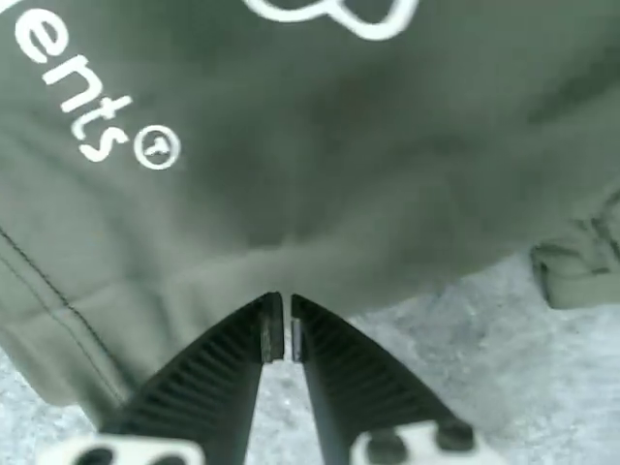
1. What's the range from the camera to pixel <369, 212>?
0.148 meters
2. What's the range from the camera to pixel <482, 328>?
0.183 meters
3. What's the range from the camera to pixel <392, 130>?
0.140 meters
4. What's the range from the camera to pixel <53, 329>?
0.171 meters
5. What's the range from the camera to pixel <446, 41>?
0.127 meters
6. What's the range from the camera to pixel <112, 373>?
0.184 meters
